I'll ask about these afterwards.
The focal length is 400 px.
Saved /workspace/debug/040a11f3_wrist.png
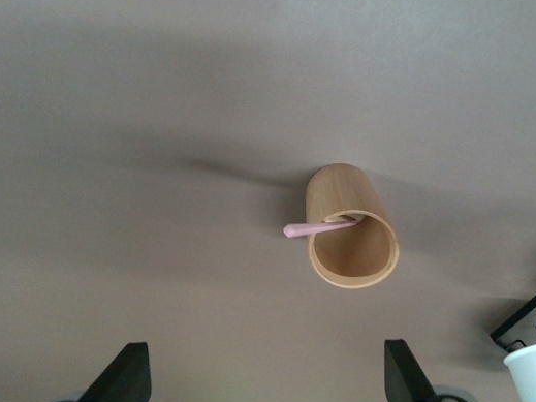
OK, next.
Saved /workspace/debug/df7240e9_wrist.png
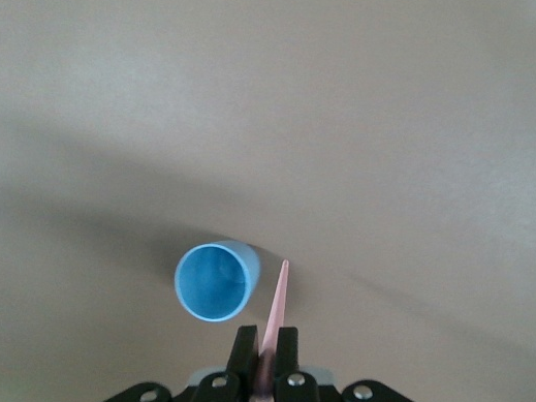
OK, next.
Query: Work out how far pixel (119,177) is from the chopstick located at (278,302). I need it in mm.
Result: 383mm
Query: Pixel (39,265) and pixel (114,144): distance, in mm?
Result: 199mm
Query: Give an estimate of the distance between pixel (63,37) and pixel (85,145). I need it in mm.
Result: 143mm
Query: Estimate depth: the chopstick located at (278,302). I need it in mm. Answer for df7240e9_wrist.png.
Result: 212mm
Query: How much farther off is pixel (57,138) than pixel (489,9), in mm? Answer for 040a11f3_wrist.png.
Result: 86mm
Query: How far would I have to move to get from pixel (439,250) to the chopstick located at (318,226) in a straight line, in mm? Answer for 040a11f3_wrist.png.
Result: 220mm
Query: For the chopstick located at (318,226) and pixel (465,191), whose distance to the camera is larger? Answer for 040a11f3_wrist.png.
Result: pixel (465,191)
